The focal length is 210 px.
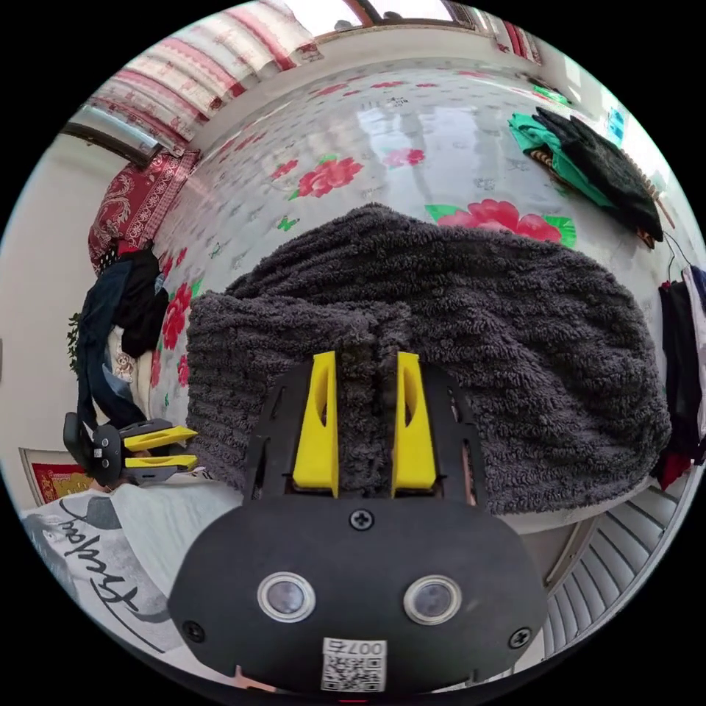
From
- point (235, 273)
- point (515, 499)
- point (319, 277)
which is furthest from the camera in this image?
point (235, 273)

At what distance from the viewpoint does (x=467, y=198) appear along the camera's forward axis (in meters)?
0.24

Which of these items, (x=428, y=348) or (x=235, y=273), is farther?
(x=235, y=273)

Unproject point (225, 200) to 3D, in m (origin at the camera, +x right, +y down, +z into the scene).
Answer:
(-0.451, -0.557, 0.506)

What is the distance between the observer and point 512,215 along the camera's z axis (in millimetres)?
213

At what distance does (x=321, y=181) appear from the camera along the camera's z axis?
347 millimetres

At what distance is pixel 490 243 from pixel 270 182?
0.58 metres

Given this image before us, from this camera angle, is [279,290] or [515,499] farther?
[279,290]

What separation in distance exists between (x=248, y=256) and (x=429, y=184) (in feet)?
1.26

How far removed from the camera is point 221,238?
448mm

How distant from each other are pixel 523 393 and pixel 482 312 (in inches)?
3.56

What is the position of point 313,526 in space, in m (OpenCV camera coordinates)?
(-0.011, 0.044, 0.043)

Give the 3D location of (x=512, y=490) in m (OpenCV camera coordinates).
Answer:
(0.161, 0.133, 0.145)

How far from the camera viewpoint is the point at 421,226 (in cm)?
19.0

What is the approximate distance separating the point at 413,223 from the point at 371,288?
0.09 m

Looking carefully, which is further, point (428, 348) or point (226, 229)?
point (226, 229)

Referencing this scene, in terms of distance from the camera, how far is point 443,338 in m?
0.20

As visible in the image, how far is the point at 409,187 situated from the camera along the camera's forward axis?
0.28m

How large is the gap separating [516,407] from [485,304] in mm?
108

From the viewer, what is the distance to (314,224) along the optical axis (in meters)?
0.33

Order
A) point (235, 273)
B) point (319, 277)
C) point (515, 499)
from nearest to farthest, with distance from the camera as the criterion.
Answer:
1. point (515, 499)
2. point (319, 277)
3. point (235, 273)

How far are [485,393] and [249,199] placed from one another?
27.57 inches

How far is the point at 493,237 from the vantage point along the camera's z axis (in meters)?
0.17
